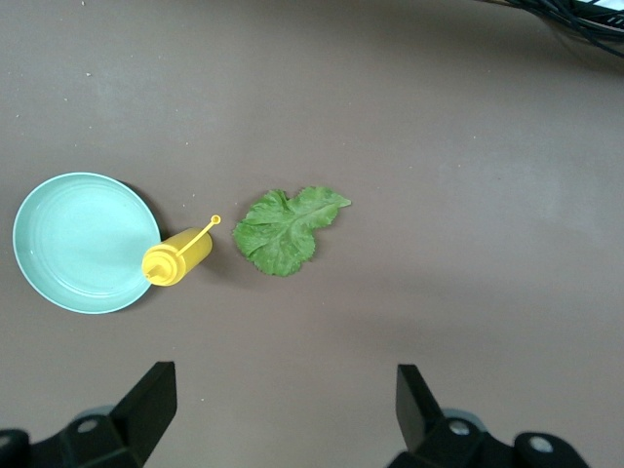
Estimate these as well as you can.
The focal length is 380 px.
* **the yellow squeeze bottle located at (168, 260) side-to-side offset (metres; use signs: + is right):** -0.142
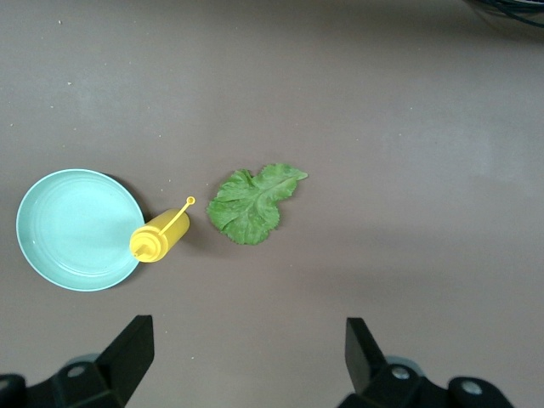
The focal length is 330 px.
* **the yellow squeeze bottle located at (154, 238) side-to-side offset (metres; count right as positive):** -0.132
